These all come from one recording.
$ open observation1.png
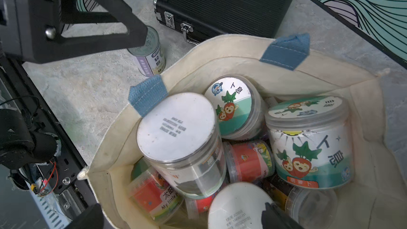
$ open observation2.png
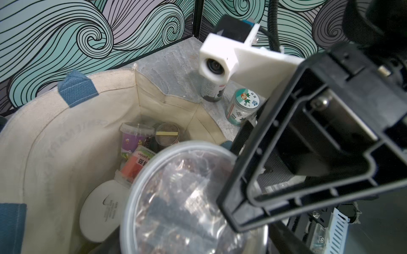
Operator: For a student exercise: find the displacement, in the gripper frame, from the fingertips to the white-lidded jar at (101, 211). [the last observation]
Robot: Left 16.4 centimeters, down 13.0 centimeters and forward 9.0 centimeters
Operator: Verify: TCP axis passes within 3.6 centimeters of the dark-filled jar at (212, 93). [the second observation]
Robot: No
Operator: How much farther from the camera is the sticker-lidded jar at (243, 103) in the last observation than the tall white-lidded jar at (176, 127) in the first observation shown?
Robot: 26.4 centimeters
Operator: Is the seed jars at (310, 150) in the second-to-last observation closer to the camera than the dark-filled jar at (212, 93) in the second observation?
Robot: Yes
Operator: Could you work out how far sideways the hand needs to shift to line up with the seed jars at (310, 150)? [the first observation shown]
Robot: Right 14.3 centimeters
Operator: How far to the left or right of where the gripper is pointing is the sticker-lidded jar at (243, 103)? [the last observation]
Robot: Right 12.6 centimeters
